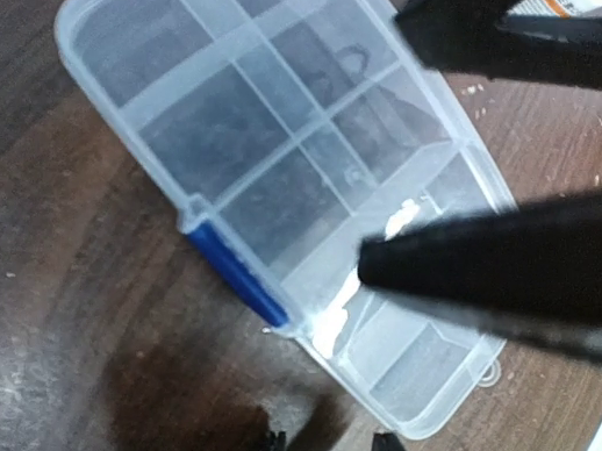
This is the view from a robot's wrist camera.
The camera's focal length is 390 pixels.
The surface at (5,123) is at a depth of 0.07 m.
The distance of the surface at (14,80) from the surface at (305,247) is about 0.08 m.
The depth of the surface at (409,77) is 0.11 m.
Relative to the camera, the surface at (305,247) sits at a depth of 0.10 m.
